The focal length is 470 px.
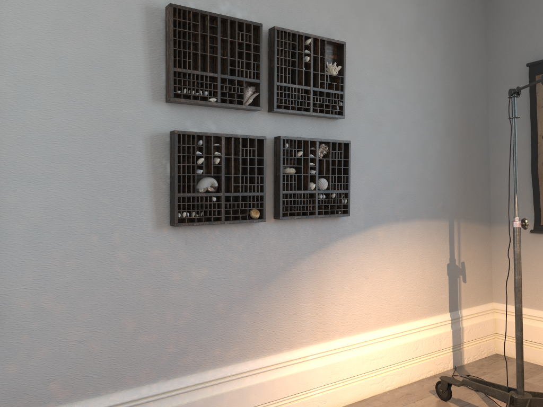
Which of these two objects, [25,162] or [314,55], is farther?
[314,55]

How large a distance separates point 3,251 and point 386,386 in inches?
84.4

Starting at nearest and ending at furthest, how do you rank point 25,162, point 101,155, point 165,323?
point 25,162 → point 101,155 → point 165,323

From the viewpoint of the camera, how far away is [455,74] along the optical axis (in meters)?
3.21

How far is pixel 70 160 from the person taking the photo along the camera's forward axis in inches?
72.8

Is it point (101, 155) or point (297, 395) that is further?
point (297, 395)

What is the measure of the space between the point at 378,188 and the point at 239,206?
98cm

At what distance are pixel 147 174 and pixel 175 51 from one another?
55 cm

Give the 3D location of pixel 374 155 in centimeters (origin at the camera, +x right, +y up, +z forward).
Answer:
(60, 26, 277)

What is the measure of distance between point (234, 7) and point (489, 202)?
231 cm

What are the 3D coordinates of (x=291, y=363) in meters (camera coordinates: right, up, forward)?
(0.10, -0.83, 2.39)

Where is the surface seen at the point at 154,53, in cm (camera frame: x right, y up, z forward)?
(-51, 64, 204)

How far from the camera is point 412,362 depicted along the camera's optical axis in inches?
113

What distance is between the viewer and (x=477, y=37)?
336 cm

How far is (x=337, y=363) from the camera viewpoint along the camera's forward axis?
8.33 ft

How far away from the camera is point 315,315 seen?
8.25 feet

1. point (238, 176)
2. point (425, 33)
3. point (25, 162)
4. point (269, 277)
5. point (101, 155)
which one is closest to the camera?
point (25, 162)

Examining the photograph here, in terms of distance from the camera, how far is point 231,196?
223 cm

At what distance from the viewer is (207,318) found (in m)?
2.17

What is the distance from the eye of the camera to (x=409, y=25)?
296 cm

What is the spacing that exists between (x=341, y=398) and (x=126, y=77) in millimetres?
1959

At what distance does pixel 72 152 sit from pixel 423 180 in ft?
6.93
